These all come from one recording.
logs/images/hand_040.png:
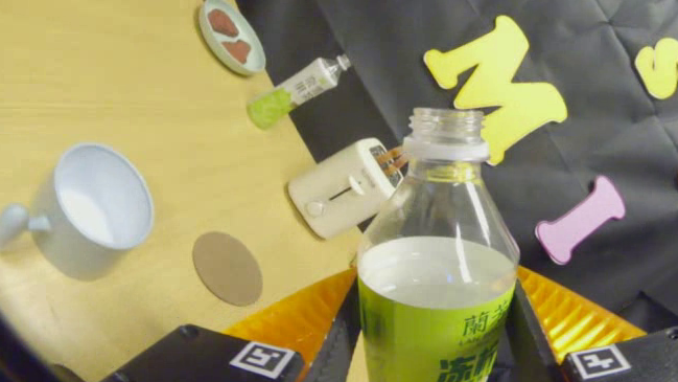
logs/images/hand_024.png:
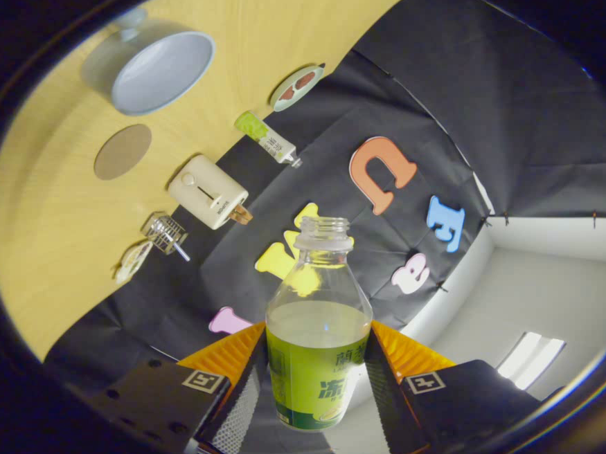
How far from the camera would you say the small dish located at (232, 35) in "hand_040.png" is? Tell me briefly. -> I'd say 595 millimetres.
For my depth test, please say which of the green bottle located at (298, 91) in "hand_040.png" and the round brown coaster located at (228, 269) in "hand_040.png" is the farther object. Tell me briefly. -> It would be the green bottle.
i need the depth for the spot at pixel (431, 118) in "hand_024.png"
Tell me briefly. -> The spot at pixel (431, 118) in "hand_024.png" sits about 840 millimetres away.
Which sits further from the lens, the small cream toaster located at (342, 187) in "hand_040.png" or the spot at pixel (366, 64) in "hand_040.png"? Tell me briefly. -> That would be the spot at pixel (366, 64) in "hand_040.png".
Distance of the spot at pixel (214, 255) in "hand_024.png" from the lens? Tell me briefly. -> 780 millimetres or so.
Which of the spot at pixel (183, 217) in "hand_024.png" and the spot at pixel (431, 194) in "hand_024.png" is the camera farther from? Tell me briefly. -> The spot at pixel (431, 194) in "hand_024.png" lies farther out.
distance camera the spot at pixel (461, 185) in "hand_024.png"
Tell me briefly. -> Roughly 1006 millimetres.
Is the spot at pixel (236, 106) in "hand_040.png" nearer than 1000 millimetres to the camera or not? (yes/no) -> Yes.
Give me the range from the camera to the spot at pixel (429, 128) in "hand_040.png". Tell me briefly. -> Maybe 110 millimetres.
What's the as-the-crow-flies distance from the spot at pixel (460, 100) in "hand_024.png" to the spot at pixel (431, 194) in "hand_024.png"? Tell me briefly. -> It comes to 561 millimetres.
